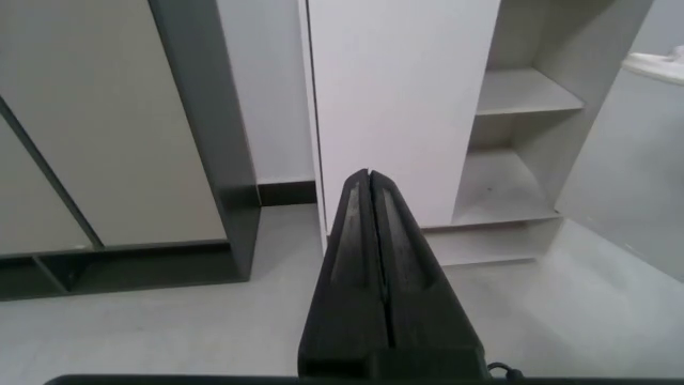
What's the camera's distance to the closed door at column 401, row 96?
It's 21.5 in away.
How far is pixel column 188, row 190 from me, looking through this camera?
Its depth is about 24.7 in.
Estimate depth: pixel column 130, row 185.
About 23.9 in from the camera.
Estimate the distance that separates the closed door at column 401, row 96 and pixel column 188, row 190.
Straight line: 15.8 in.
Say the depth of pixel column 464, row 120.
Pixel column 464, row 120 sits about 22.8 in away.
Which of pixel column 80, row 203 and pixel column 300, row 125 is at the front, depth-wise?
That's pixel column 80, row 203.
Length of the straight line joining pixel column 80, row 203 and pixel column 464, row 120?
Best guess: 26.9 in.
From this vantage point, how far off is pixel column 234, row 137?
Depth: 30.3 in.
